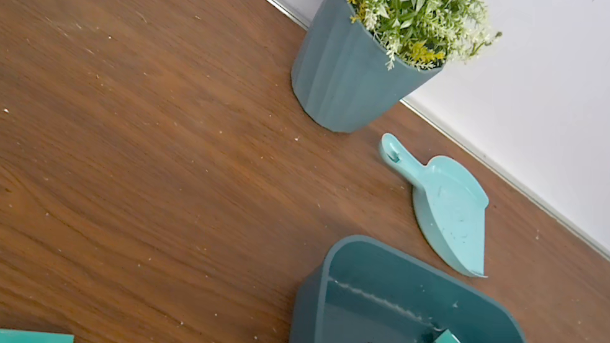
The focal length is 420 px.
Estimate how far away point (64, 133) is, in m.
0.34
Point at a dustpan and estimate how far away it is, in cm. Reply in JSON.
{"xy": [450, 201], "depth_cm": 54.8}
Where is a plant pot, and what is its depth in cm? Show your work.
Pixel: (347, 87)
Edge pixels: (309, 30), (390, 107)
Size in the image = sqrt((390 - 309)^2 + (107 - 30)^2) = 112 px
True size ≈ 11.4 cm
Depth = focal length * true size / size in the image = 420 * 11.4 / 112 = 42.8 cm
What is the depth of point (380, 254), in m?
0.39
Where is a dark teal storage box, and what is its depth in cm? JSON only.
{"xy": [376, 297], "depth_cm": 42.7}
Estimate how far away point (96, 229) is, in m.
0.33
